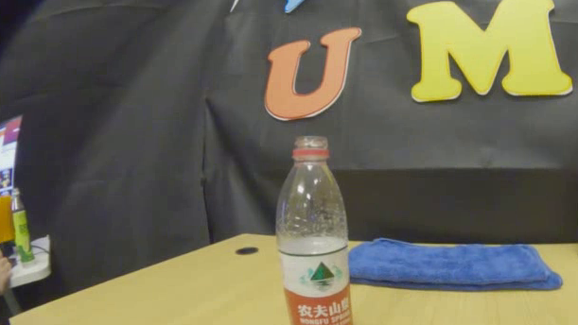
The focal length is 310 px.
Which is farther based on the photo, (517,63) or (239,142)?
(239,142)

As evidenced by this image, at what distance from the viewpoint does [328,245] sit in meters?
0.231

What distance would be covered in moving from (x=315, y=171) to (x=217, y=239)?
72.2 cm

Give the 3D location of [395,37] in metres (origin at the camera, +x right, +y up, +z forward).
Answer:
(0.221, 0.356, 0.677)

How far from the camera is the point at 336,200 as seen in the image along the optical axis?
0.776 feet

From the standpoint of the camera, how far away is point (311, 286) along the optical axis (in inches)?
9.09

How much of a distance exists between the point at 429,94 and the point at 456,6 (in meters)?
0.269

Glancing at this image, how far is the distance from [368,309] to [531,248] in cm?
33.8

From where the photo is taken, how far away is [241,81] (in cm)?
91.6

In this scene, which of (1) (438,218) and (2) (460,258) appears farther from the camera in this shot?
(1) (438,218)

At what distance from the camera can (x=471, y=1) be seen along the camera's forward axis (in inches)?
21.64

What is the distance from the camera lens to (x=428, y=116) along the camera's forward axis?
615 mm

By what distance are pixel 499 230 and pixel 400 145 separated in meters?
0.300

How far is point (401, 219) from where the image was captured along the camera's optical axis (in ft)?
2.122

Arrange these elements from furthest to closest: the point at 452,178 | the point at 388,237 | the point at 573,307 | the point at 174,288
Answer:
1. the point at 388,237
2. the point at 452,178
3. the point at 174,288
4. the point at 573,307

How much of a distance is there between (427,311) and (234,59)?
0.931 metres

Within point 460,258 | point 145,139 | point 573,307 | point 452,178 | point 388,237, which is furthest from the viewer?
point 145,139

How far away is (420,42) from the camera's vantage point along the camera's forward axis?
0.634 m

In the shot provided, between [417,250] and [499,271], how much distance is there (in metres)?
0.155

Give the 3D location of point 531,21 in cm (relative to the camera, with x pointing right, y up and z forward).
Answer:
(44.6, 38.8, 46.0)

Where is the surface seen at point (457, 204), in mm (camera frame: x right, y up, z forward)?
(343, -90, 567)

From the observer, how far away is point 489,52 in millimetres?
526

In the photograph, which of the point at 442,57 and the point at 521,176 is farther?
the point at 442,57
